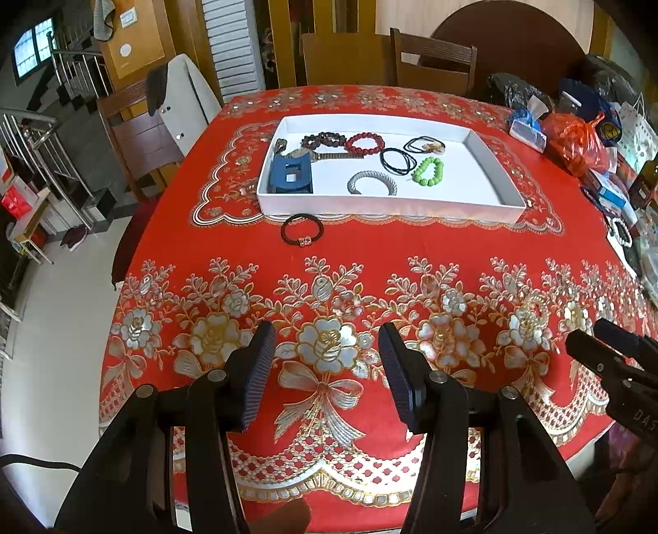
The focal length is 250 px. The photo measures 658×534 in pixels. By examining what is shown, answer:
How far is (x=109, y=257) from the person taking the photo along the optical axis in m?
1.26

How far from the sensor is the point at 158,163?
767mm

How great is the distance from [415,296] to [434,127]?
323 mm

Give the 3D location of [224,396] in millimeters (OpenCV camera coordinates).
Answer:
(-33, 41, 70)

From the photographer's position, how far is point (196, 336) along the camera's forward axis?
0.691 feet

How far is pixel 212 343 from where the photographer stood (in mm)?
207

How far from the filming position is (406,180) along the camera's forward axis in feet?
1.01

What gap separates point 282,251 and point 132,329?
19.2 centimetres

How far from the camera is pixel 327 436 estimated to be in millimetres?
165

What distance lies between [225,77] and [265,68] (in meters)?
0.22

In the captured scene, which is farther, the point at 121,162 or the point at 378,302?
the point at 121,162

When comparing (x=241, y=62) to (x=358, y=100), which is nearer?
(x=358, y=100)

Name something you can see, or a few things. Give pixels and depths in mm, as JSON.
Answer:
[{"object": "worktop", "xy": [370, 263], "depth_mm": 247}]

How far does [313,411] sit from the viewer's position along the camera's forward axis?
0.18 m

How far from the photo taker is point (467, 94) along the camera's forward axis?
788 millimetres

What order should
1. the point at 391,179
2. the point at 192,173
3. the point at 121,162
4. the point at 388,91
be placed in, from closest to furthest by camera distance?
the point at 391,179, the point at 192,173, the point at 388,91, the point at 121,162

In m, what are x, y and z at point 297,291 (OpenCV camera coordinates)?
(-0.026, 0.021, 0.233)

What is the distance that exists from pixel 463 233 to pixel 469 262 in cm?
4.1
